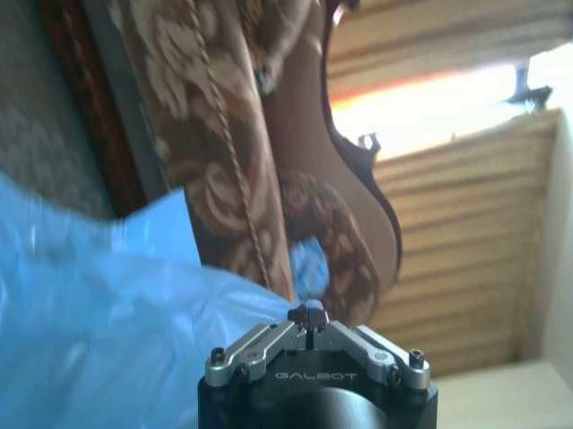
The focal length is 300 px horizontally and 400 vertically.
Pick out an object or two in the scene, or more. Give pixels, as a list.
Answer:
- blue bag (106, 334)

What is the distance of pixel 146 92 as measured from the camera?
0.583 metres

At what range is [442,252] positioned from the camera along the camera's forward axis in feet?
8.522

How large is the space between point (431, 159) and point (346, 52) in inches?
36.48

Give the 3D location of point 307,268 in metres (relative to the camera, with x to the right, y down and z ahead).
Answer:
(0.086, 0.168, 1.209)

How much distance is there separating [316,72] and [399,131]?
101.1 cm

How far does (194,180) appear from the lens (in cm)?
64.3

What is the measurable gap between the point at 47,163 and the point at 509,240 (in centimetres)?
318.3

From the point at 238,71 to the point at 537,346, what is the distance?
3.437 meters

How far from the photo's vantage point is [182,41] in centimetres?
56.0

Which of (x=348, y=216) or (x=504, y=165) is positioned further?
(x=504, y=165)

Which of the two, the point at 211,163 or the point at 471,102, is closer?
the point at 211,163

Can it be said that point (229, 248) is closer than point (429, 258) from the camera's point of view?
Yes

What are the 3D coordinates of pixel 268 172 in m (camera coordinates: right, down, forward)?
(-0.046, -0.080, 0.756)

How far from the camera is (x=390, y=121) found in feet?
7.155

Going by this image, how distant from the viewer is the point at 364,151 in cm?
170.7

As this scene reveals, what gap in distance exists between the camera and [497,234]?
8.385 feet

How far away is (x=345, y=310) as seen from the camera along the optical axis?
163.7 cm
